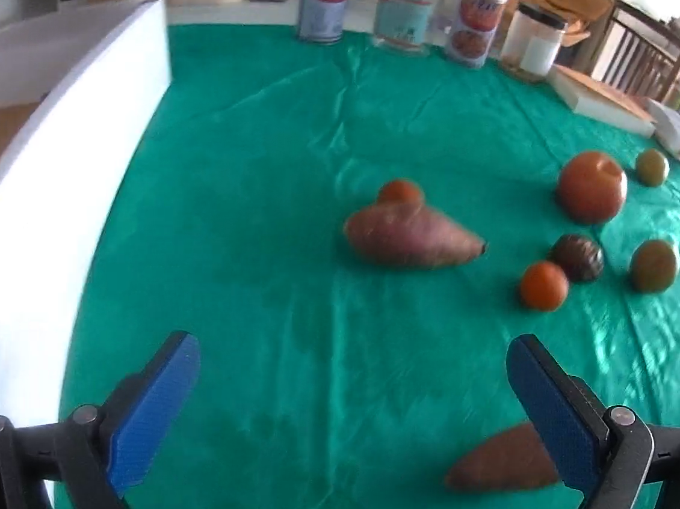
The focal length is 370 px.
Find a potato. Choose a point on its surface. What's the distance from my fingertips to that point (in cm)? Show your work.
Where the fingertips would meet: pixel (351, 326), depth ~ 13.1 cm
Potato: pixel (387, 234), depth ~ 20.8 cm
Ahead = object depth - fingertip depth = 20.8 - 13.1 = 7.7 cm
Right of the fingertips ~ 2.0 cm
Down from the fingertips ~ -3.2 cm
Total distance = sqrt(ahead**2 + right**2 + down**2) = sqrt(7.7**2 + 2.0**2 + (-3.2)**2) = 8.6 cm
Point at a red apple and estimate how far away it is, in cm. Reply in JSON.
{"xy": [591, 187], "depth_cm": 26.9}
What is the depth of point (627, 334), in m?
0.22
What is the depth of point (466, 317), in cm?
21.8
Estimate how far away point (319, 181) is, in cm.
27.6
